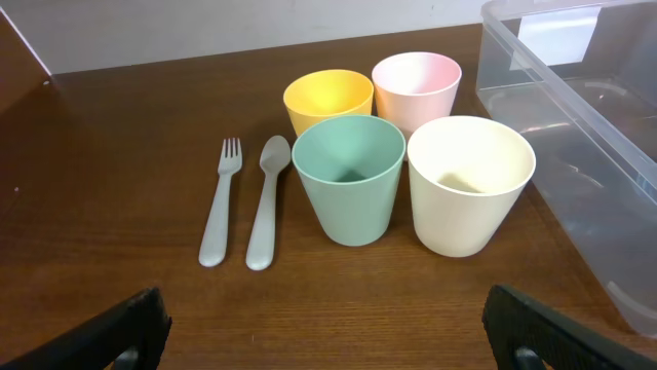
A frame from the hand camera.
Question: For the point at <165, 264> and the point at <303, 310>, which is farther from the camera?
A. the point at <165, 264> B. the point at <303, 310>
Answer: A. the point at <165, 264>

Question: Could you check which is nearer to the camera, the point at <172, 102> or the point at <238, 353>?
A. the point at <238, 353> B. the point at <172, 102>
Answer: A. the point at <238, 353>

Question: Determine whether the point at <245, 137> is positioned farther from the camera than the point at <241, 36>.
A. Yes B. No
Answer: B. No

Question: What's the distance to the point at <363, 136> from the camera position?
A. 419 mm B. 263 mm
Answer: B. 263 mm

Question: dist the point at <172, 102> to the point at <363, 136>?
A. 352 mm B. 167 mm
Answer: A. 352 mm

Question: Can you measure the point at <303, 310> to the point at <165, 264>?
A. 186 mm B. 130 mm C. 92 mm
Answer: B. 130 mm

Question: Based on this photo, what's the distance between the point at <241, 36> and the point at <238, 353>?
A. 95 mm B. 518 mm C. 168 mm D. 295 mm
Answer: B. 518 mm

